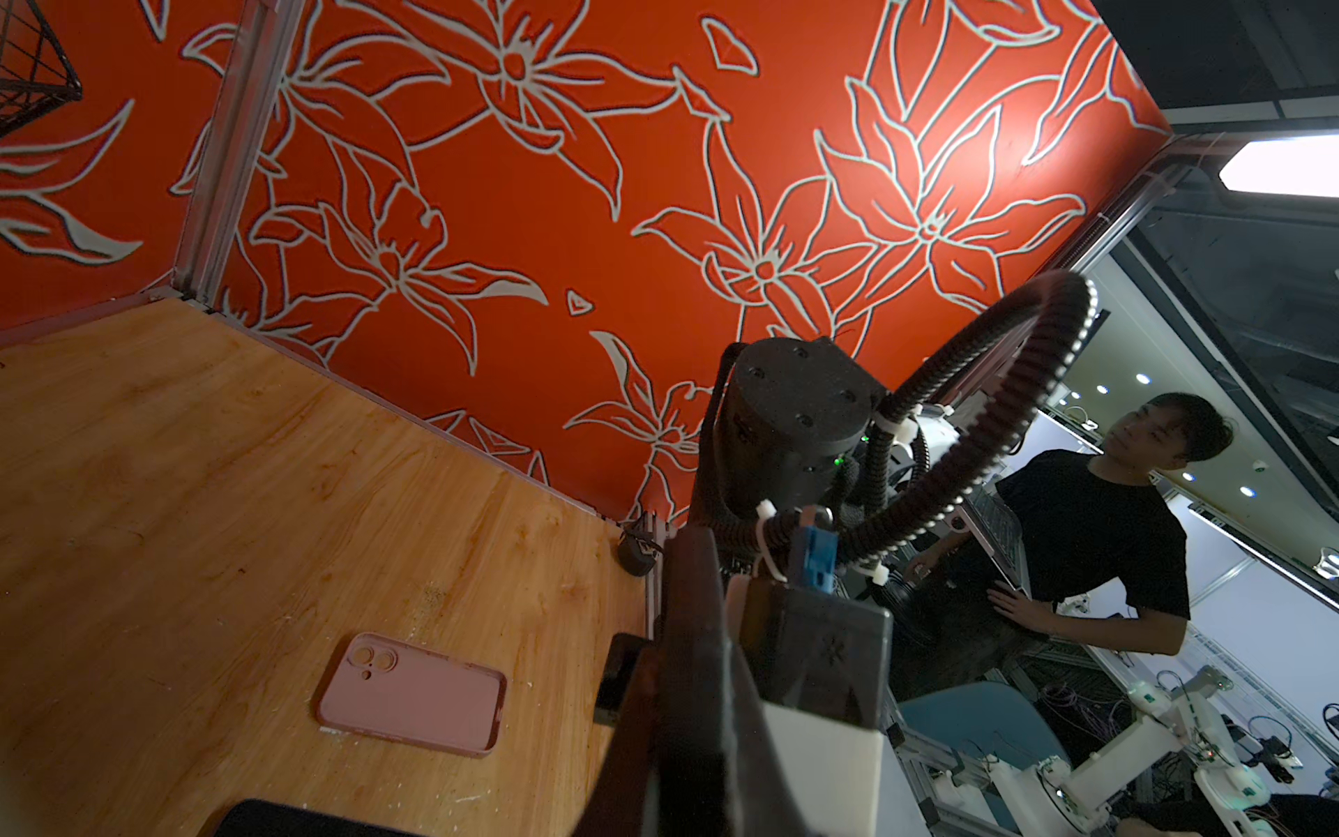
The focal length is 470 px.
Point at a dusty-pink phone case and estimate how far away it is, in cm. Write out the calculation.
Position in the image: (412, 697)
Endpoints: (325, 675), (501, 711)
Span in the image = √((501 − 325)² + (711 − 675)²) = 180 px
True span ≈ 15.4 cm
Distance from the camera = focal length × true span ÷ span in the image = 470 × 15.4 ÷ 180 = 40.2 cm
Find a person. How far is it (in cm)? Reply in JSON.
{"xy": [1101, 522], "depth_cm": 127.7}
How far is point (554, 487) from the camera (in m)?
0.841
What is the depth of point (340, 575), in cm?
46.4
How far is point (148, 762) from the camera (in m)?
0.306
